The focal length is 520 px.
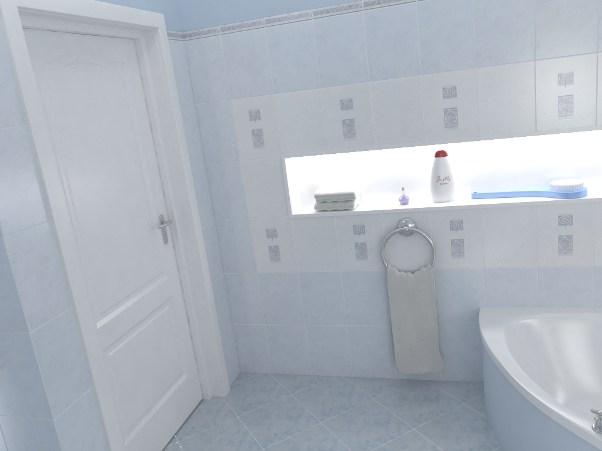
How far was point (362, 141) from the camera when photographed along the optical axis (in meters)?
2.69

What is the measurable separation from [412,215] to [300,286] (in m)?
0.78

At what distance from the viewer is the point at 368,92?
261cm

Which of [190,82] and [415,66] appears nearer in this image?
[415,66]

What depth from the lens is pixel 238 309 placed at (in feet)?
10.4

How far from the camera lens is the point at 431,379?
2.95 meters

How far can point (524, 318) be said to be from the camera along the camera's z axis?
8.50 ft

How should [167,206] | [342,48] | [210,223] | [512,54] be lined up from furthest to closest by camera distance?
[210,223], [167,206], [342,48], [512,54]

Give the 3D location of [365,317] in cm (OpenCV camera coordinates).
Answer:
(36, 52, 296)

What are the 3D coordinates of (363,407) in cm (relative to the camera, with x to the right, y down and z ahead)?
(33, 97, 278)

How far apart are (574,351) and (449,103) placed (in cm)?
136

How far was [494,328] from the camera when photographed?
251cm

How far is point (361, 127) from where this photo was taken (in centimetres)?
267

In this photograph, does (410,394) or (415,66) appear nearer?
(415,66)

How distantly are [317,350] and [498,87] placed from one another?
5.73 ft

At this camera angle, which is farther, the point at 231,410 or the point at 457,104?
the point at 231,410

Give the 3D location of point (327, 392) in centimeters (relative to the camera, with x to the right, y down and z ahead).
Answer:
(15, 95, 296)

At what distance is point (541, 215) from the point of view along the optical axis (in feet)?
8.35

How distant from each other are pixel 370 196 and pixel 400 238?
0.32 metres

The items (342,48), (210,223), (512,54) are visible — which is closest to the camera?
(512,54)

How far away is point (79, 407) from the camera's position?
1932 millimetres

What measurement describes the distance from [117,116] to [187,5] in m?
0.78

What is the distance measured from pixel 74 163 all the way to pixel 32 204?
41cm
